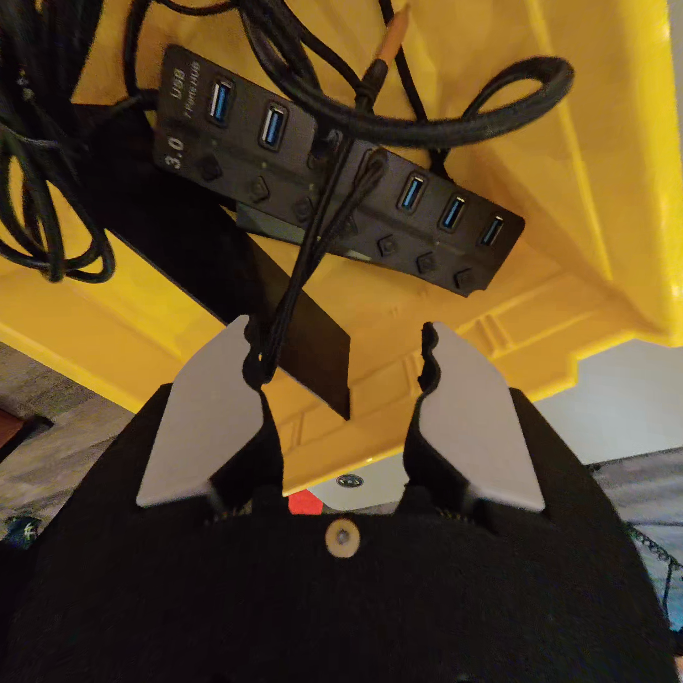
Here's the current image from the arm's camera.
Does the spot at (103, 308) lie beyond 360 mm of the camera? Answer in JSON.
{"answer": false}
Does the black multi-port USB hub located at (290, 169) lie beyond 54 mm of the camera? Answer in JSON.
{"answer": true}
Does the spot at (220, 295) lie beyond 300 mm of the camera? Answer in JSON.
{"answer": false}
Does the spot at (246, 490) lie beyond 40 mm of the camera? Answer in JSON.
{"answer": true}
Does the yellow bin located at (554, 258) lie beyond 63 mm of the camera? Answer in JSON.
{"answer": true}
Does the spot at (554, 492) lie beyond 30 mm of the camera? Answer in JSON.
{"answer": true}
